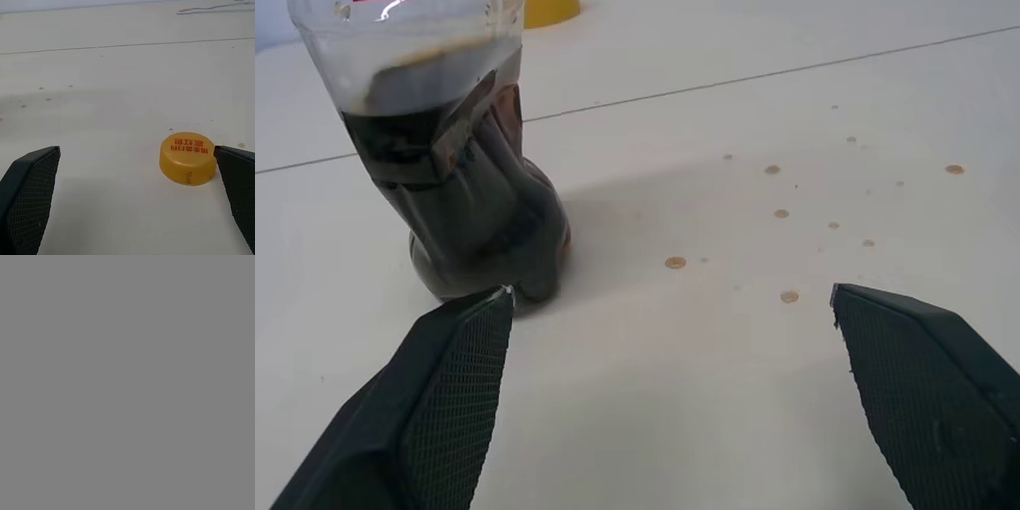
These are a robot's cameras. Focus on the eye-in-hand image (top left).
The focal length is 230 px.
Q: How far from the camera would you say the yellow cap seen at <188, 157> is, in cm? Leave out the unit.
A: 12.5
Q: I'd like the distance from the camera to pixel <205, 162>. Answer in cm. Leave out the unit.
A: 12.2
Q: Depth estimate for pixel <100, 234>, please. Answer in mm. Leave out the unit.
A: 97
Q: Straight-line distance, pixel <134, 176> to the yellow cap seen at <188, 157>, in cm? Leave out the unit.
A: 3.1
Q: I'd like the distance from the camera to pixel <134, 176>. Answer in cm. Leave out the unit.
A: 12.8
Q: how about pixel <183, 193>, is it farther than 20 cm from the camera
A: No
